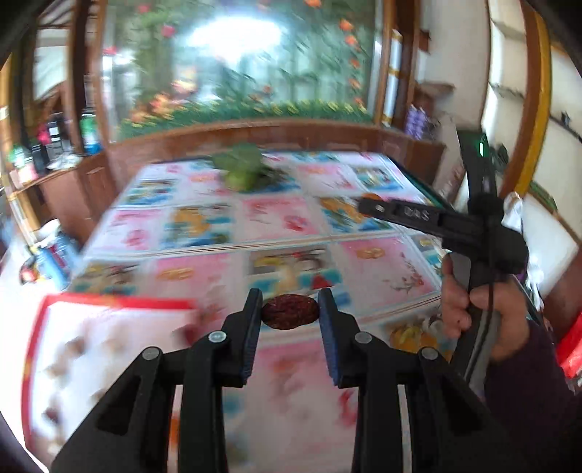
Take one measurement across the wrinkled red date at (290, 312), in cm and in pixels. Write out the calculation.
Actual span ≈ 1.9 cm
Edge pixels: (290, 294), (290, 329)
Apparent span = 329 - 294 = 35 px
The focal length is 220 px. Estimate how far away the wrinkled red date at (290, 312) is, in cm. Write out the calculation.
Distance from the camera = focal length · actual span / apparent span = 220 · 1.9 / 35 = 11.9 cm
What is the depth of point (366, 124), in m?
1.291
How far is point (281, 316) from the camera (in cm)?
10.8
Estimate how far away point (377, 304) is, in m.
0.262
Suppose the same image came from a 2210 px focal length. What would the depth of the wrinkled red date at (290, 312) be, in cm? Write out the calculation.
Distance from the camera = focal length · actual span / apparent span = 2210 · 1.9 / 35 = 120.0 cm
